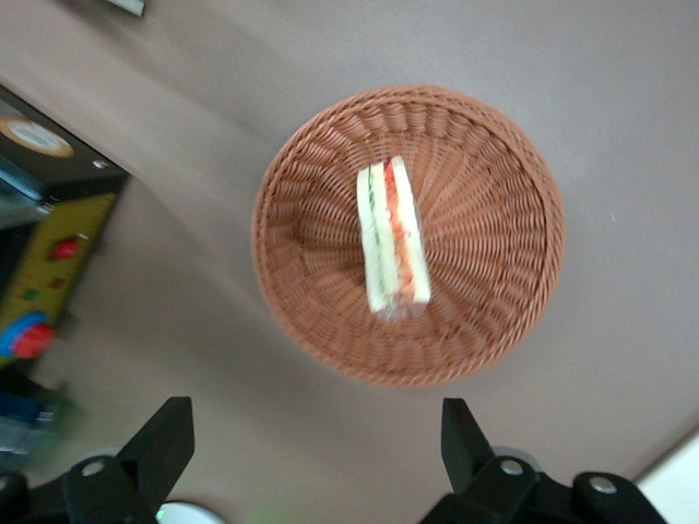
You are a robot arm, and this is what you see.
The forward distance from the fingertips along the gripper's pointing direction to the basket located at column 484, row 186 is 272 mm.
To line the gripper up with the basket in its own frame, it must move 89 mm up.
The TCP must translate sideways to align with the basket, by 144 mm right.
